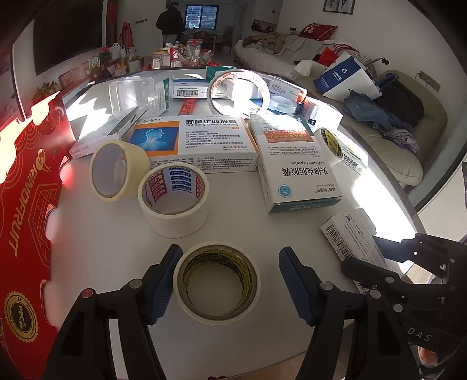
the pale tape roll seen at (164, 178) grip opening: 4.6cm
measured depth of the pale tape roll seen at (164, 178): 13.2cm
